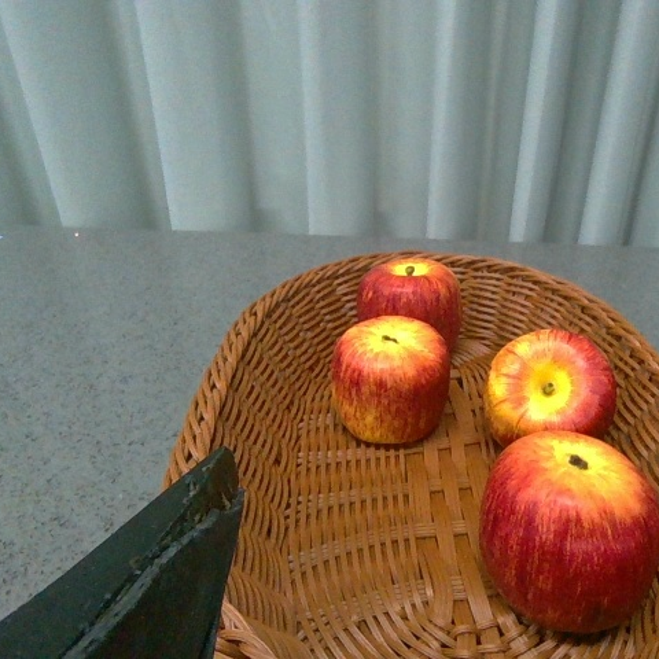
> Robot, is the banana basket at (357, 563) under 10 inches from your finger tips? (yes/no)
Yes
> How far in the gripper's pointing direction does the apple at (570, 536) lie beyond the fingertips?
~2.0 inches
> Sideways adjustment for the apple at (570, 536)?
Right: 1.9 inches
